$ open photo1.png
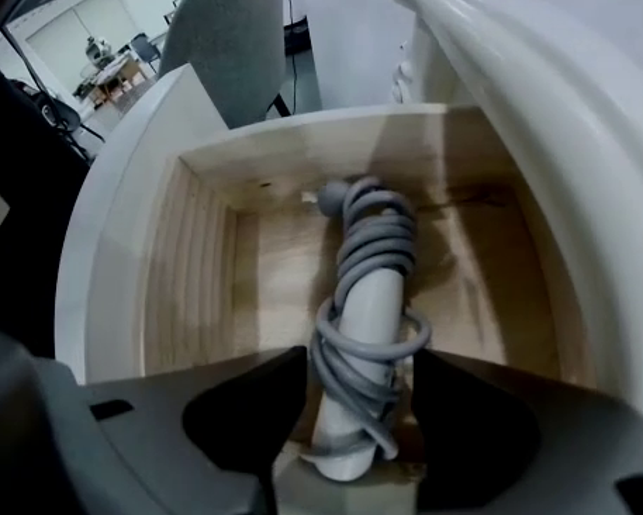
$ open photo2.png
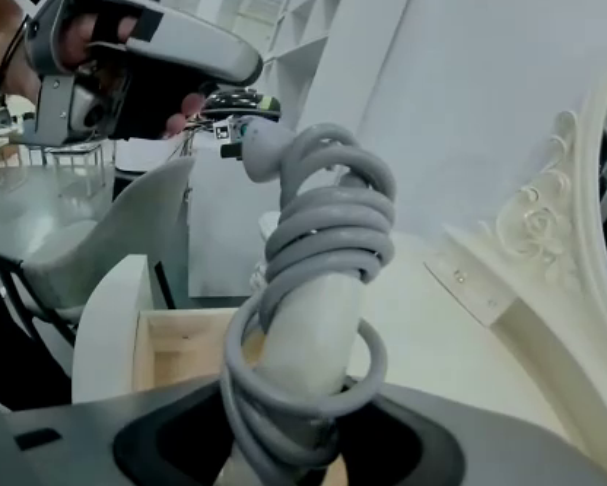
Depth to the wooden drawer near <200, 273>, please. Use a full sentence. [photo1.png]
Measured from the camera, the wooden drawer near <200, 273> is 5.3 inches away.
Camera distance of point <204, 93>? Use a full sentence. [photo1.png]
From where the picture was taken, point <204, 93> is about 5.8 inches away.
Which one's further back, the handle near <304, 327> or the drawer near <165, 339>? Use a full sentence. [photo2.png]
Of the two, the handle near <304, 327> and the drawer near <165, 339>, the farther is the drawer.
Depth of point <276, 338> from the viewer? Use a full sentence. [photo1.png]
The camera sees point <276, 338> at a depth of 6.0 inches.
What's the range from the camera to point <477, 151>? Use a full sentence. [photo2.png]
The camera's distance to point <477, 151> comes out to 17.3 inches.
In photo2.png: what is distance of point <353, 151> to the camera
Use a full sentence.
Along the camera's viewing axis, point <353, 151> is 3.8 inches out.
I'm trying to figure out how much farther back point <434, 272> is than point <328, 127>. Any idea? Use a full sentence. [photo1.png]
The depth of point <434, 272> exceeds that of point <328, 127> by 1.3 inches.
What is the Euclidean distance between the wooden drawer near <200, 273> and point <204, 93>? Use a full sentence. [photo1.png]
The distance from the wooden drawer near <200, 273> to point <204, 93> is 6.0 inches.
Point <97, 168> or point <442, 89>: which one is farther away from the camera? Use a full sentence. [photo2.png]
As for point <97, 168> and point <442, 89>, the farther away is point <97, 168>.
